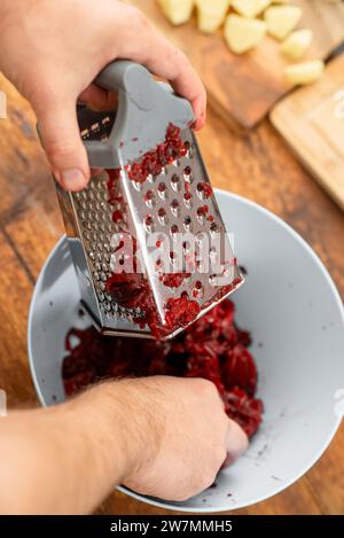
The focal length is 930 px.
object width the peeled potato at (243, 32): 41 mm
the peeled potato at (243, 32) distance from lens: 1029 mm
